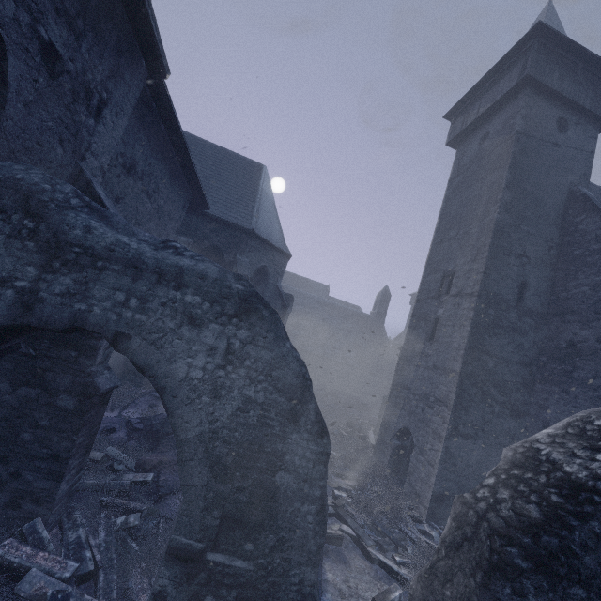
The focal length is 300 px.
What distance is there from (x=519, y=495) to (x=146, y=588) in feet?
14.0

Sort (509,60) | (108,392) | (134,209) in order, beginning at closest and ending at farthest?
1. (108,392)
2. (134,209)
3. (509,60)

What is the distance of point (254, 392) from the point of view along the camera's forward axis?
288cm

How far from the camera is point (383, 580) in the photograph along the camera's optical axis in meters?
5.34

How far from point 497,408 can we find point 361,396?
69.4 feet

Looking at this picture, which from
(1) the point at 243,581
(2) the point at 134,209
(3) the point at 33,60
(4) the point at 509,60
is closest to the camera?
(1) the point at 243,581

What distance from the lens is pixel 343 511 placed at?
6875 millimetres

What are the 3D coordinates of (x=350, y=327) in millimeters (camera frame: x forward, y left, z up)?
(33062, -5528, -2945)

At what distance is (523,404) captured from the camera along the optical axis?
871 centimetres

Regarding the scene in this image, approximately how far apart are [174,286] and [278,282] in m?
12.5

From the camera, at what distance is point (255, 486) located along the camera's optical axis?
9.09 feet

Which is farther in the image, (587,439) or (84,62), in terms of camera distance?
(84,62)

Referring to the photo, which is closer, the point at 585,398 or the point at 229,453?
the point at 229,453

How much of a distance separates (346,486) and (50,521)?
6661mm

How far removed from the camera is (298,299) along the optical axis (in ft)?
111

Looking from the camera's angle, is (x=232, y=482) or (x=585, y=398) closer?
(x=232, y=482)

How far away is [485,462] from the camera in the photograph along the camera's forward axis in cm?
831

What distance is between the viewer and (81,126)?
4.10 meters

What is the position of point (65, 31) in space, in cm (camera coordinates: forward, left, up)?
(339, 265, 303)

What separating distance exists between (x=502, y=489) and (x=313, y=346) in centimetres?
2634

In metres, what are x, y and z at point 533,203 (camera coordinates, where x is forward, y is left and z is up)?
(9.45, -7.34, 3.06)

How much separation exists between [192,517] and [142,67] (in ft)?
21.2

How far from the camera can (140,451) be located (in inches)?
245
